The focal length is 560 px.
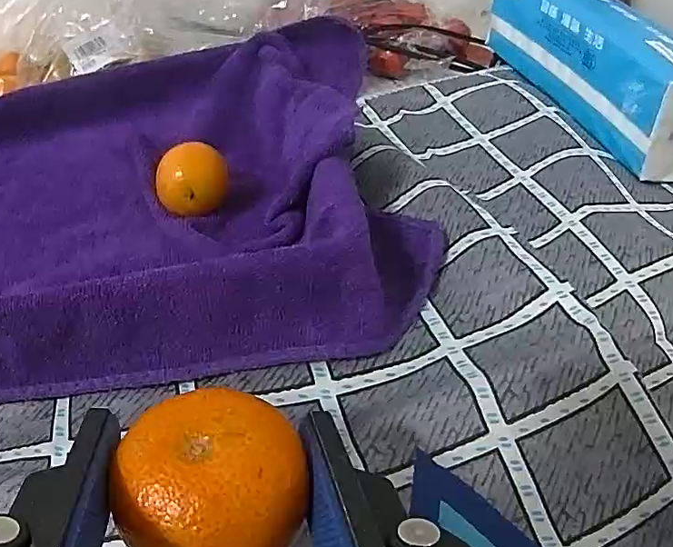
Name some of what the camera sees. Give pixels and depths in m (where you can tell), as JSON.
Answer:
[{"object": "checked cloth", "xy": [653, 392]}, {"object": "blue tissue pack", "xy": [617, 74], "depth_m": 0.237}, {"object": "bumpy mandarin", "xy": [210, 485], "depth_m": 0.088}]

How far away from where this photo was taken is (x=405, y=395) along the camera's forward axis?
0.538 ft

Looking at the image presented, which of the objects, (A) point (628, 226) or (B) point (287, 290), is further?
(A) point (628, 226)

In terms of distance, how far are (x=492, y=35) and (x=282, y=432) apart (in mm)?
318

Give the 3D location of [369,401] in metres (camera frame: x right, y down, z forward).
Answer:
(0.011, 0.038, 0.165)

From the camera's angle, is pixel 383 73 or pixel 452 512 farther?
pixel 383 73

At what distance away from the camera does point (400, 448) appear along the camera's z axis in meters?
0.150

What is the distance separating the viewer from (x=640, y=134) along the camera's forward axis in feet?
0.762

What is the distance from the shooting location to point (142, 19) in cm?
33.1

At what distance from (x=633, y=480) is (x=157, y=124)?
284mm

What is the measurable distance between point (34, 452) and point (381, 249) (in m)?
0.139

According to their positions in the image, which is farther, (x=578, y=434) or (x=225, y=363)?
(x=225, y=363)

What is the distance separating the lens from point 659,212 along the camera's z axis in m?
0.224

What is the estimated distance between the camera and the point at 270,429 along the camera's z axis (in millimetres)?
101

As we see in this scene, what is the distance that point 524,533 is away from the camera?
0.128m

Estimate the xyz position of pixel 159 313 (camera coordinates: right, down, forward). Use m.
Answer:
(-0.052, 0.012, 0.158)

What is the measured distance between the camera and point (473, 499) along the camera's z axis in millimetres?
137

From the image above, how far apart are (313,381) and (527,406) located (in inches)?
2.58
